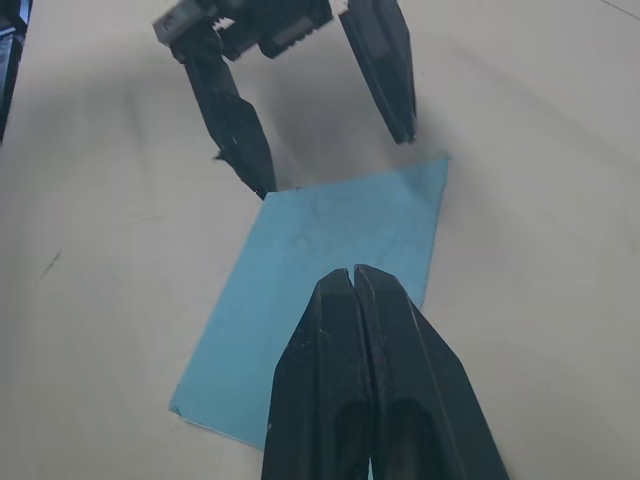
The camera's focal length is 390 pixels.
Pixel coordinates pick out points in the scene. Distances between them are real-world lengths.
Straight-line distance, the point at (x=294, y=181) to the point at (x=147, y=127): 11.2 cm.
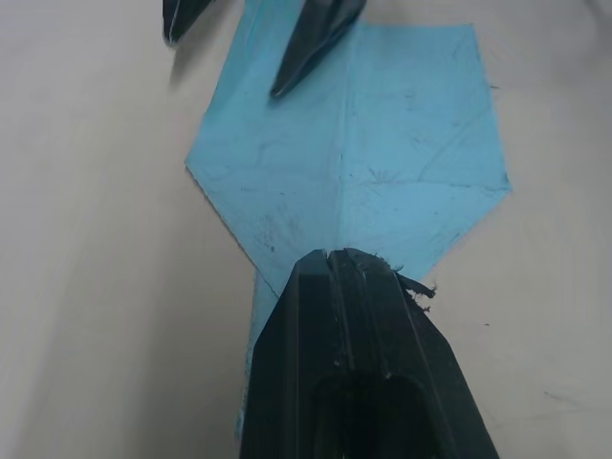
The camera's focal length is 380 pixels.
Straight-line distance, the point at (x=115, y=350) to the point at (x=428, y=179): 10.0 cm.
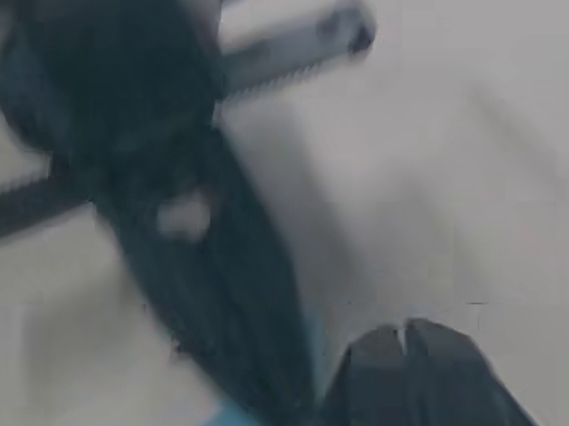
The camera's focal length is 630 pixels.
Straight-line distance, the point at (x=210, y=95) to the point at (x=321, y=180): 6.5 cm.
